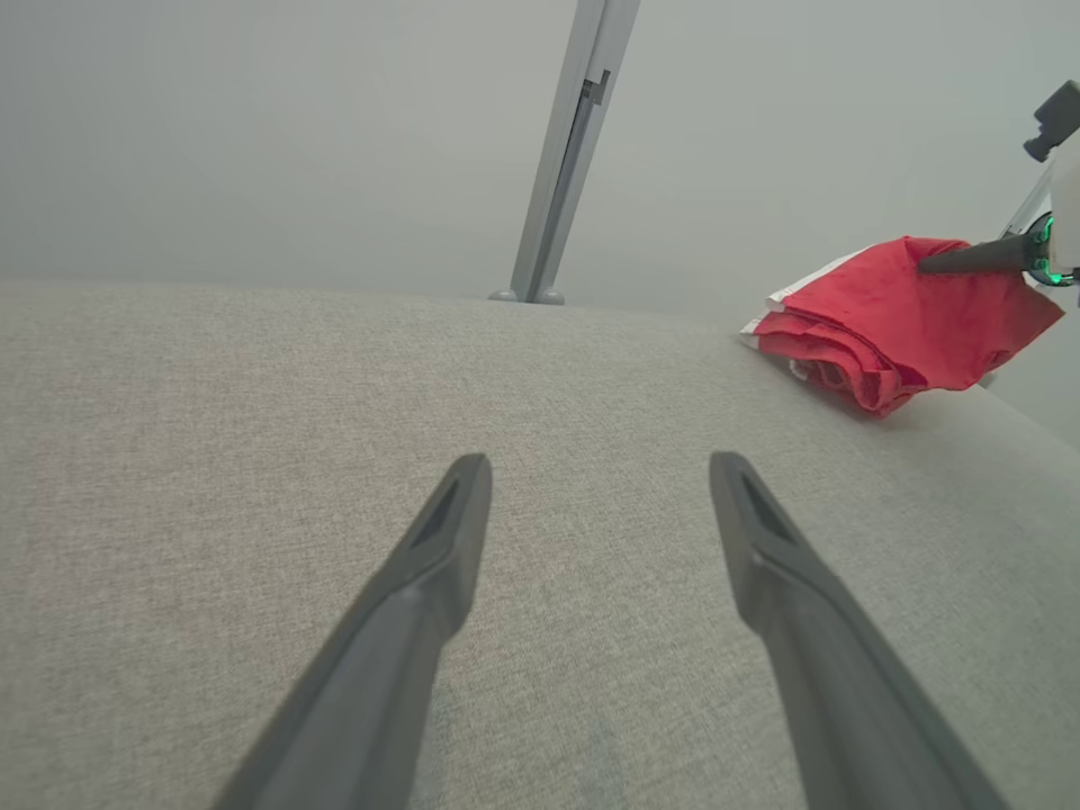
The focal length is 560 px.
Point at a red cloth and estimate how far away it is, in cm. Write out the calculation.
Pixel: (894, 333)
Edges: (863, 251), (945, 388)
Size in the image = √((945 − 863)² + (388 − 251)²) = 160 px
Actual size ≈ 11.9 cm
Depth = focal length × actual size / size in the image = 560 × 11.9 / 160 = 41.6 cm
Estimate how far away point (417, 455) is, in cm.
22.2
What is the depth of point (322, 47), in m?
0.464
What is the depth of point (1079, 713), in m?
0.233
